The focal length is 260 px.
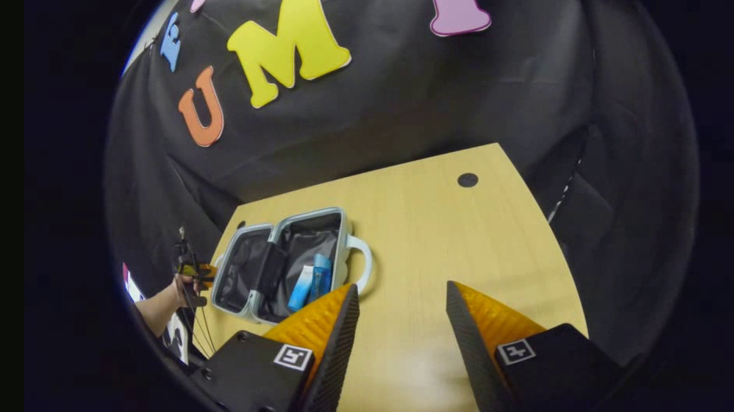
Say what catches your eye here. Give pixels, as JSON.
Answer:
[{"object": "suitcase", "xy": [266, 271]}]

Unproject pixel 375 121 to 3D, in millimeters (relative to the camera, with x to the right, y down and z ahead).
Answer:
(21, -274, 695)

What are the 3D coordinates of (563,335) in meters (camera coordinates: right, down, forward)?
(0.069, 0.054, 0.060)

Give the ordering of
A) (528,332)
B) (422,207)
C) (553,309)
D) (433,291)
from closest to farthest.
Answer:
(528,332)
(553,309)
(433,291)
(422,207)

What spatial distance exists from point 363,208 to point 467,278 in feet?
1.175

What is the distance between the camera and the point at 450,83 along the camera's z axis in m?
0.586

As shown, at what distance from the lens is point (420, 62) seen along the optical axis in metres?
0.552

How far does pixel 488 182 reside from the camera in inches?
23.44

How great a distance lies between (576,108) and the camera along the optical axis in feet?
1.806

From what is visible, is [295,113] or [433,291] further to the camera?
[295,113]

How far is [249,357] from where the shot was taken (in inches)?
2.62

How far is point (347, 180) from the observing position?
0.830 m

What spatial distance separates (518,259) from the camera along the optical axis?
0.423m

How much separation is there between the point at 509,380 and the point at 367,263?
484mm

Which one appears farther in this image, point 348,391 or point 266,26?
point 266,26

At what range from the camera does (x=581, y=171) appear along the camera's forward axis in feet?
2.316

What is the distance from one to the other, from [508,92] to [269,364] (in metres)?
0.783

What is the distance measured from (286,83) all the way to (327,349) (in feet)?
2.393
